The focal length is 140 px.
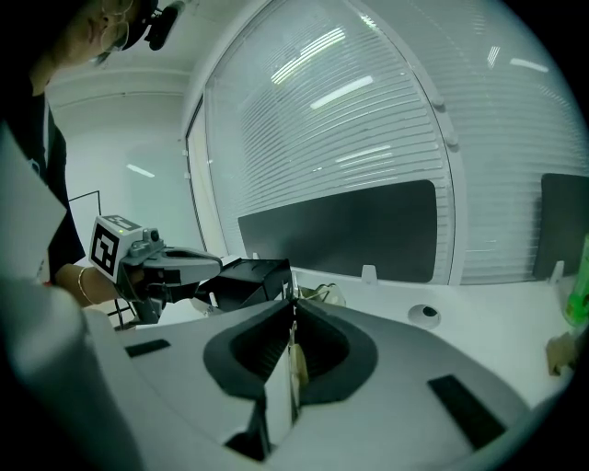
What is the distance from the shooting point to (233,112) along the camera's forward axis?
622mm

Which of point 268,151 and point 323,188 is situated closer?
point 323,188

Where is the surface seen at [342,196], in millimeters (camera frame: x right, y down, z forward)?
(127, -94, 342)

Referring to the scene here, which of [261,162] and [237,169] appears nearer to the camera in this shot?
[261,162]

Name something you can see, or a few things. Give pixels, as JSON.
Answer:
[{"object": "thin pale strip", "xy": [295, 360]}]

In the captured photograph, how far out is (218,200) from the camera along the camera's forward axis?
94.2cm

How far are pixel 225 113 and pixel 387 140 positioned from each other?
3.096ft

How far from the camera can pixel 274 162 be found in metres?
0.520

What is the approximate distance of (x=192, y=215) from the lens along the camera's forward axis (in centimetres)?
161.1

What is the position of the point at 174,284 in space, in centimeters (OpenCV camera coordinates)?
(-15.5, 6.8, 14.1)

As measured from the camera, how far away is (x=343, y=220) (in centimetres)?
35.8

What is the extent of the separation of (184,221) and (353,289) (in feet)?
6.629

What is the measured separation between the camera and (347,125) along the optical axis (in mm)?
312

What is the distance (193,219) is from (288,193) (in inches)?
67.67

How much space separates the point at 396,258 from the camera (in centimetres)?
29.0

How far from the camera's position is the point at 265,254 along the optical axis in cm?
64.3

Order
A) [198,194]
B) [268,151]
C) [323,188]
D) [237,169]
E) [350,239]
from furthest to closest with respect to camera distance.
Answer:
[198,194]
[237,169]
[268,151]
[323,188]
[350,239]

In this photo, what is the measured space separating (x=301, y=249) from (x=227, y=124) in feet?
2.834
